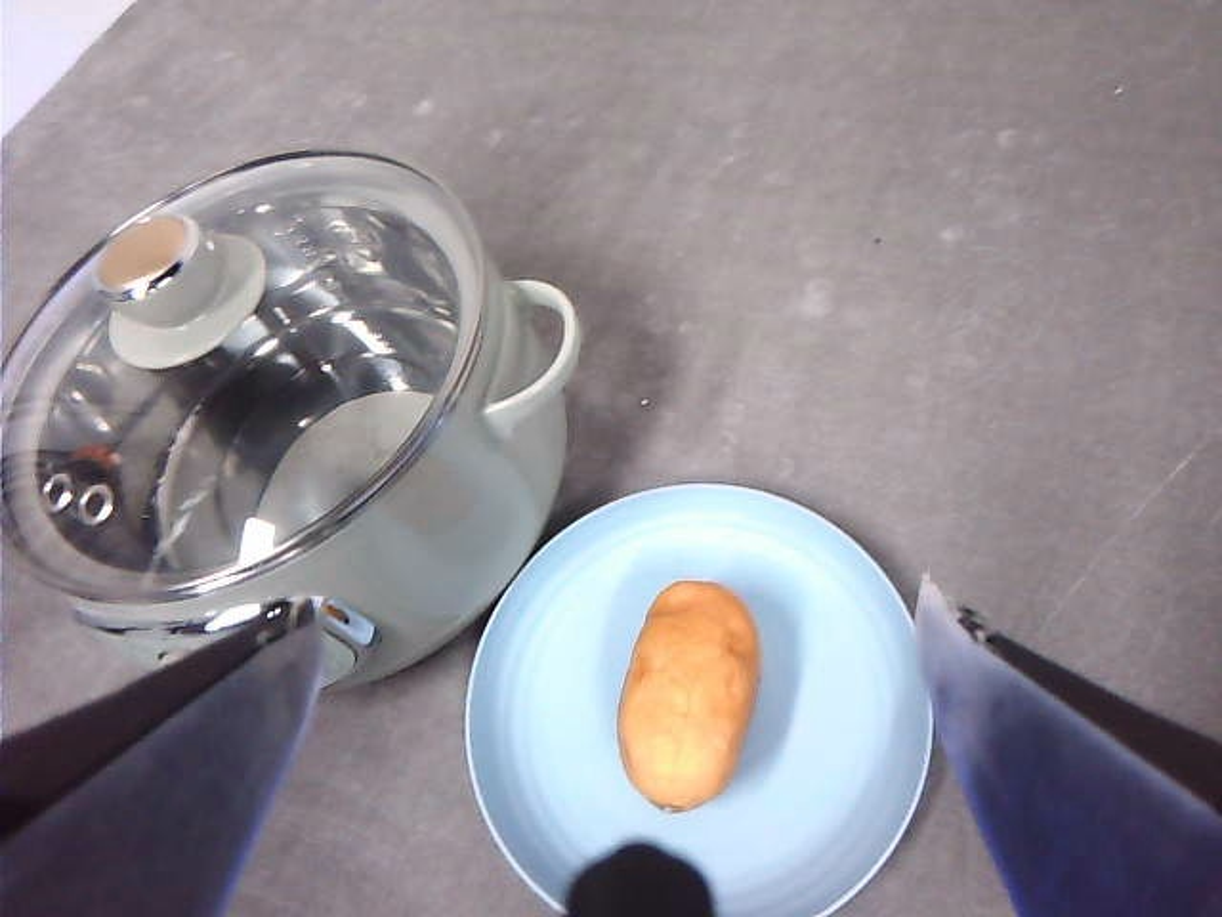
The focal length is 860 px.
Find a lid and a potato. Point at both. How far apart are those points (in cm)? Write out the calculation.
Lid: pixel (197, 381), depth ≈ 46.0 cm
Potato: pixel (694, 673), depth ≈ 33.9 cm
Gap in the image plane ≈ 28.4 cm
Depth gap = 46.0 - 33.9 = 12.1 cm
Distance = √(gap in the image plane² + depth gap²) = √(28.4² + 12.1²) = 30.9 cm
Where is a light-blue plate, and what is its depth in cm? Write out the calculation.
Position in the image: (812, 812)
Edge pixels: (698, 486), (698, 868)
Size in pixels = 868 - 486 = 382 px
Actual size ≈ 16.8 cm
Distance from the camera = focal length × actual size / size in pixels = 860 × 16.8 / 382 = 37.8 cm
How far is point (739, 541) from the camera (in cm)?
41.7
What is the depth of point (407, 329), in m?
0.482
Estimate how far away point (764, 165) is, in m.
0.559
